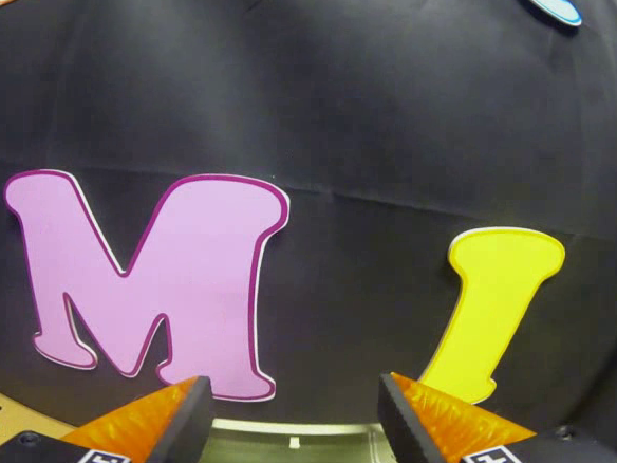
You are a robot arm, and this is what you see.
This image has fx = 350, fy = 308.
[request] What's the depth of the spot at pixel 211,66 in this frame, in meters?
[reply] 0.288
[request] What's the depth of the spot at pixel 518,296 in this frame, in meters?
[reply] 0.337
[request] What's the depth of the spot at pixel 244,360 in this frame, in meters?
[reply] 0.356
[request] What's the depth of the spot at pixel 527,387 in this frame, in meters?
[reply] 0.385
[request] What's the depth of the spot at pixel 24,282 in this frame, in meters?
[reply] 0.326
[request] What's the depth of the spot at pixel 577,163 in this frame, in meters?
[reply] 0.308
